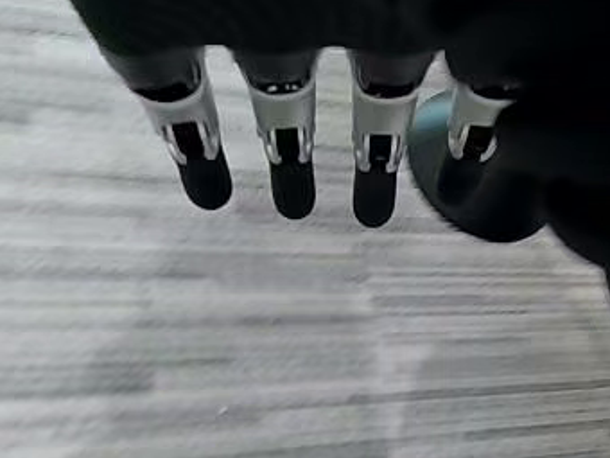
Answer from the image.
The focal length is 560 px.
Can you tell if pixel (278, 252) is closer to the camera than pixel (101, 451)? True or false? Answer: False
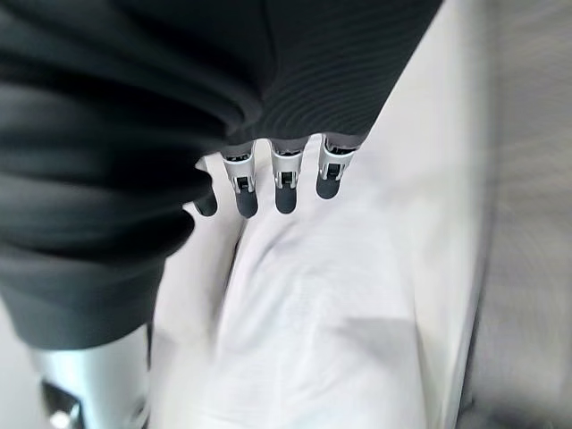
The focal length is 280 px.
Can you tell if pixel (248, 328) is closer to the camera than pixel (407, 272)? True or false? Answer: False
